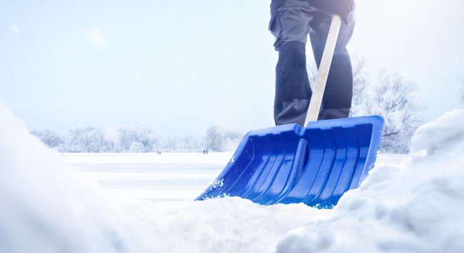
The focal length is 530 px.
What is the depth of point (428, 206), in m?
0.765
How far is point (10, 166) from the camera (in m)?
0.783
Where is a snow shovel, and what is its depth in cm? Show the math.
Position in the image: (302, 155)
Endpoints: (196, 199), (380, 116)
Size in the image = √((380 - 196)² + (199 - 116)²) = 202 px
True size ≈ 54.0 cm
Distance from the camera = focal length × true size / size in the image = 530 × 54.0 / 202 = 141.7 cm
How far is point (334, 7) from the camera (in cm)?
163.3
